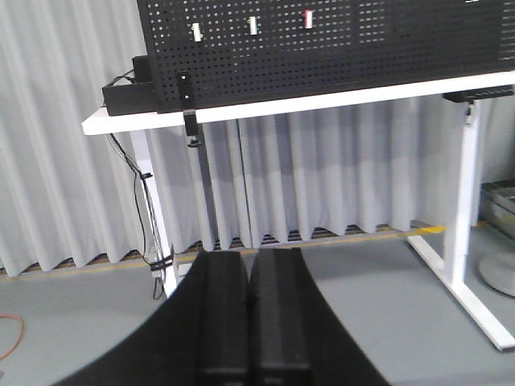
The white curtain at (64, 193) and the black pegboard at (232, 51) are 120.4cm apart.
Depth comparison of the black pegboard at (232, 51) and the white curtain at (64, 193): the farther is the white curtain.
